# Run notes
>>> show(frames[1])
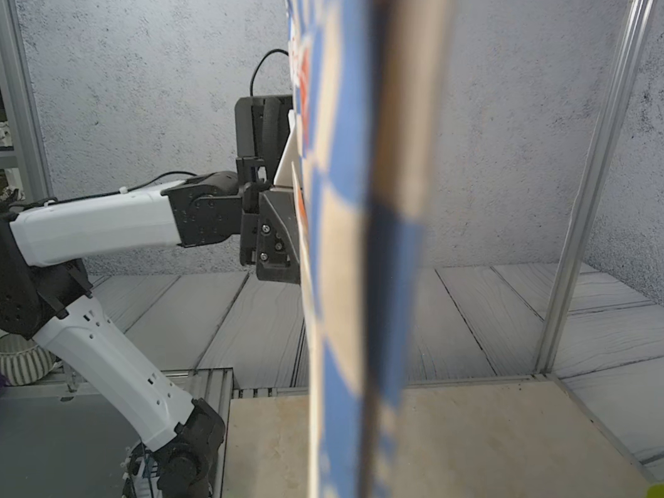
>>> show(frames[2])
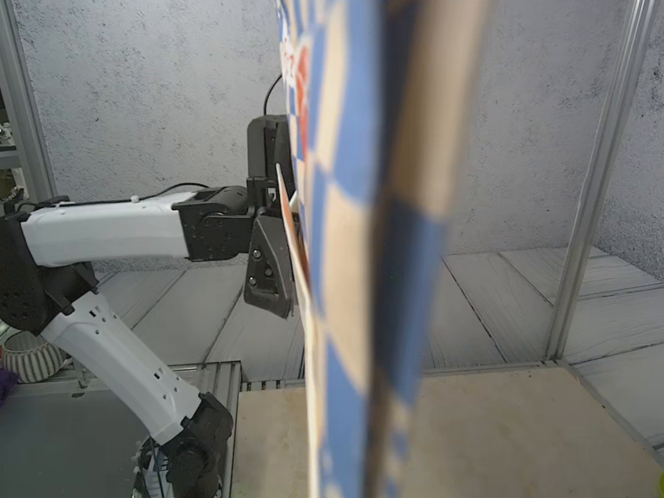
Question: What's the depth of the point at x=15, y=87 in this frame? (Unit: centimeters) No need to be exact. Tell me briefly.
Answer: I'd say 62 cm.

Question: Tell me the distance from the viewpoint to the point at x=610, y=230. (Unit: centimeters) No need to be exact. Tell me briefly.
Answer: About 80 cm.

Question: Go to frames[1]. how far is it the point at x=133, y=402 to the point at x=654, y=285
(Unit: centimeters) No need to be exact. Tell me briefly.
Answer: Around 84 cm.

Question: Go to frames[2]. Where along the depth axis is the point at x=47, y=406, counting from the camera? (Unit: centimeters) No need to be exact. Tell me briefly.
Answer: Around 74 cm.

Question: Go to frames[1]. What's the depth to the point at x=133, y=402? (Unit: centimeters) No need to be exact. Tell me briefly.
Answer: About 50 cm from the camera.

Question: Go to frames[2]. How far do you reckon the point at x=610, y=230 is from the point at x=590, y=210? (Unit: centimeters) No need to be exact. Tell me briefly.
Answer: approx 5 cm

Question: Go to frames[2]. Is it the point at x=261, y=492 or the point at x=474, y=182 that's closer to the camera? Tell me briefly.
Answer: Looks like the point at x=261, y=492.

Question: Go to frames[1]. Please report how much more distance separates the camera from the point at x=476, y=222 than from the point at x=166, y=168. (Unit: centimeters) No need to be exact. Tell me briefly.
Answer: 12 cm.

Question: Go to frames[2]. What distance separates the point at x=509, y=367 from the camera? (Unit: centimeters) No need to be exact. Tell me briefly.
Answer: That's 86 cm.

